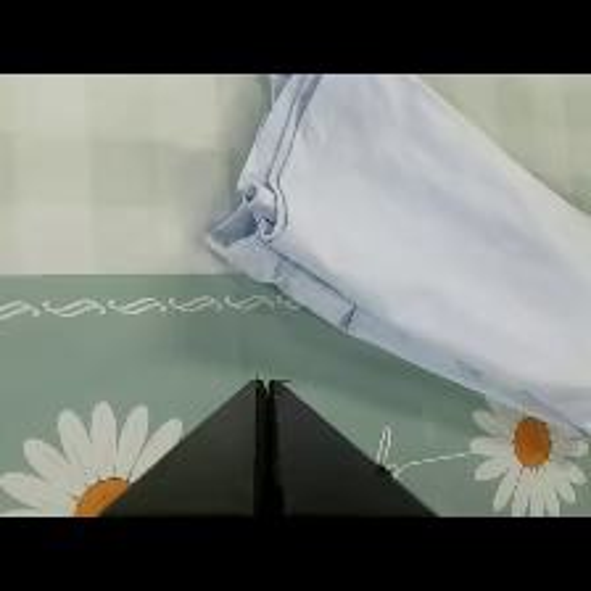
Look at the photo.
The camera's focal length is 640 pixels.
**Question:** Which one is more distant from the lens: the surface at [109, 452] or the surface at [391, 418]? Reply in plain English.
**Answer:** That's the surface at [391, 418].

**Question:** How far back from the lens is the surface at [315, 135]? Reply in plain English.
**Answer:** Roughly 42.7 centimeters from the viewpoint.

**Question:** Find the distance between the surface at [91, 455] and the camera. Reply in plain English.
**Answer:** The camera is 34.3 centimeters from the surface at [91, 455].

**Question:** Find the real distance, not the image one, between the surface at [91, 455] and the surface at [22, 228]. Reply in plain English.
**Answer:** 12.8 centimeters or so.

